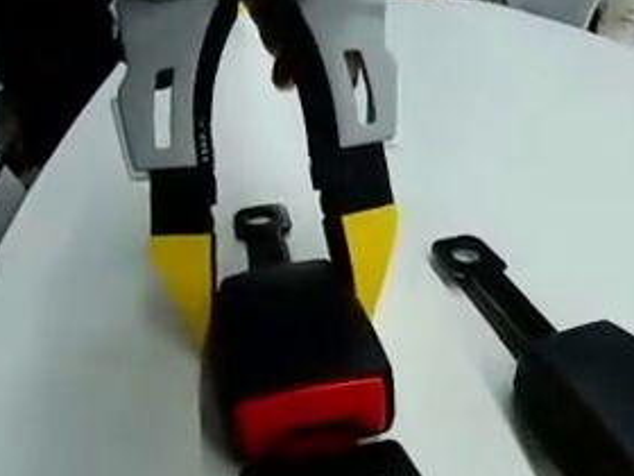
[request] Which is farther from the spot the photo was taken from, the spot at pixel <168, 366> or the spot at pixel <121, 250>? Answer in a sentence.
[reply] The spot at pixel <121, 250> sits farther back.
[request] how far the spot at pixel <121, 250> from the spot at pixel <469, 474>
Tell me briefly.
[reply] Approximately 198 millimetres.
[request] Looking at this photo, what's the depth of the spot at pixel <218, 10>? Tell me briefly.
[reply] Maybe 149 millimetres.
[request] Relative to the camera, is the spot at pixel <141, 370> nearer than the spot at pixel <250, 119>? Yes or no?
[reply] yes
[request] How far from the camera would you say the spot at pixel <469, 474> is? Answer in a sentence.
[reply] It's roughly 129 millimetres from the lens.
